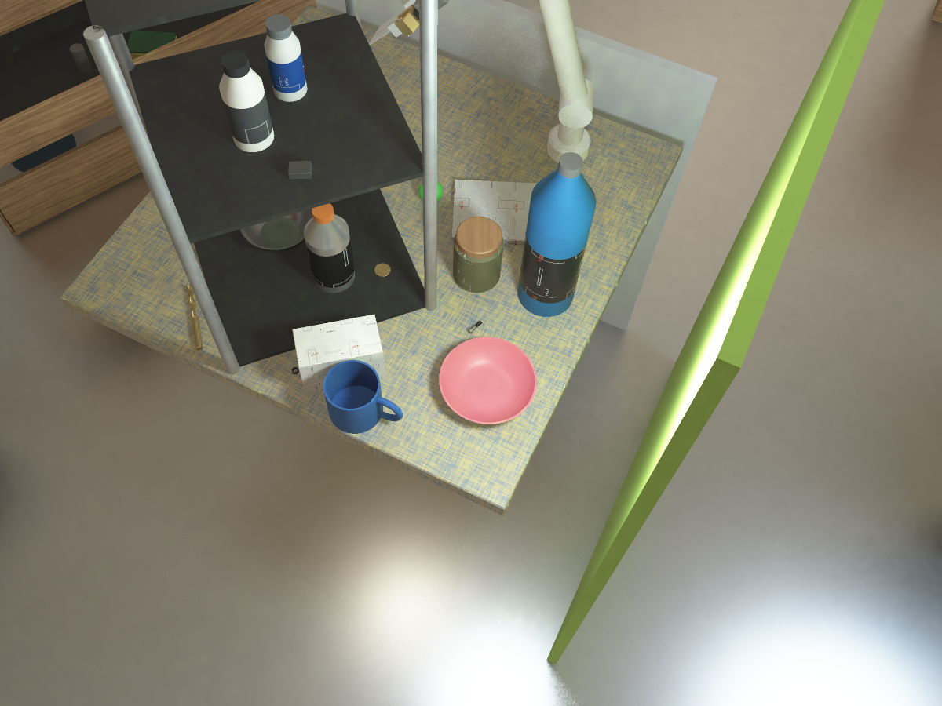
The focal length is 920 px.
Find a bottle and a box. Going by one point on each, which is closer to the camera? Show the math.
Bottle: pixel (245, 103), depth ~ 107.1 cm
Box: pixel (337, 347), depth ~ 128.9 cm
Comparison: 107.1 < 128.9
Answer: bottle
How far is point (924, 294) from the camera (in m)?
2.29
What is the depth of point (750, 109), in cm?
257.3
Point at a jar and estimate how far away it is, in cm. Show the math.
Position in the image: (477, 254)
Edges: (476, 292), (480, 217)
Size in pixels = sqrt((480 - 476)**2 + (292 - 217)**2) = 75 px
Physical size ~ 11.8 cm
Depth = focal length * physical size / size in pixels = 920 * 11.8 / 75 = 144.7 cm
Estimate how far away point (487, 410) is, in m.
1.33
